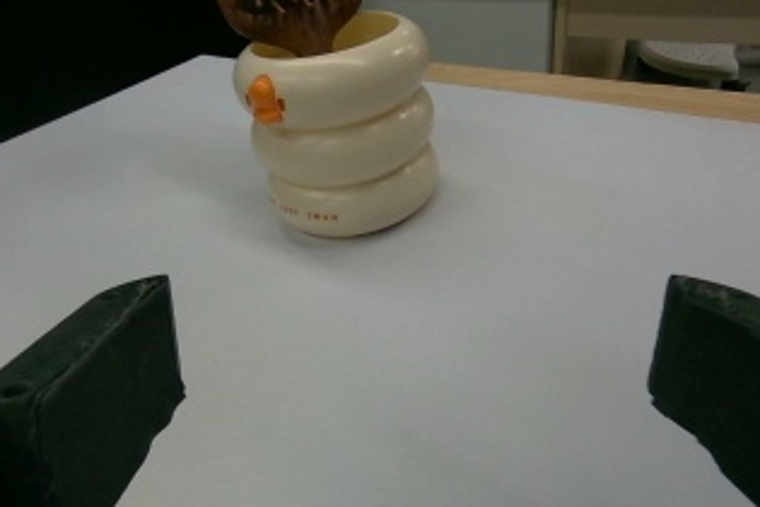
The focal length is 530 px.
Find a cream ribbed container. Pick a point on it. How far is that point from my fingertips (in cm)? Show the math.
Where the fingertips would meet: at (407, 293), depth ≈ 11.2 cm
Cream ribbed container: at (338, 107), depth ≈ 24.3 cm
Forward = object depth - fingertip depth = 24.3 - 11.2 = 13.1 cm
Right of the fingertips ≈ -2.1 cm
Down from the fingertips ≈ -7.8 cm
Total distance = sqrt(forward^2 + right^2 + down^2) = sqrt(13.1^2 + (-2.1)^2 + (-7.8)^2) = 15.4 cm
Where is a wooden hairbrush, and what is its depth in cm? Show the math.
Pixel: (285, 10)
Edges: (225, 15), (353, 15)
Apparent size = 353 - 225 = 128 px
Actual size ≈ 6.6 cm
Depth = focal length * actual size / apparent size = 530 * 6.6 / 128 = 27.3 cm
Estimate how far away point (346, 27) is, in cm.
29.2
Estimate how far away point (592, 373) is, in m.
0.20
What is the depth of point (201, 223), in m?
0.33
